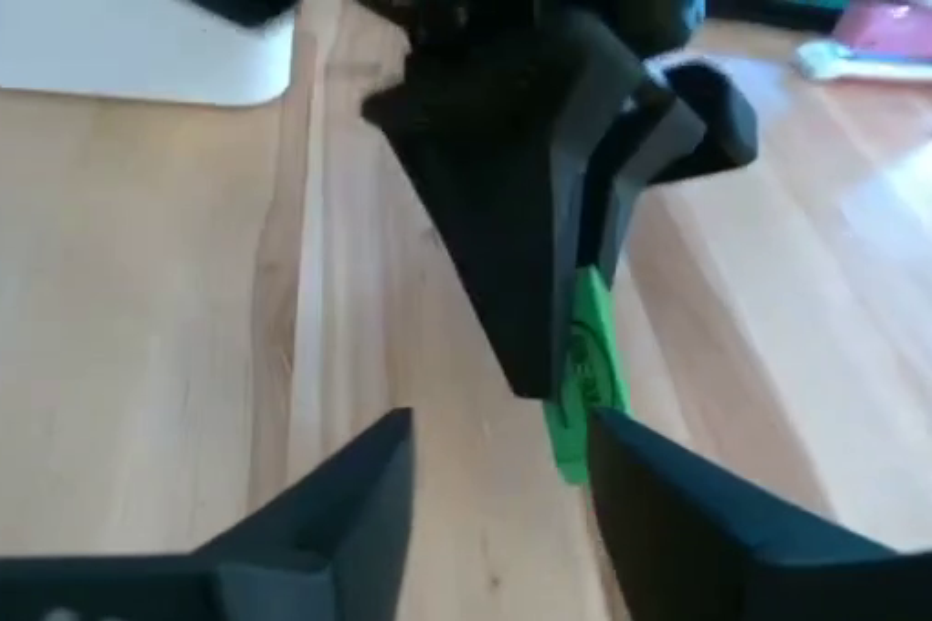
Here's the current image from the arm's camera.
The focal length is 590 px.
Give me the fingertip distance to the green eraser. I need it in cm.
4.2 cm

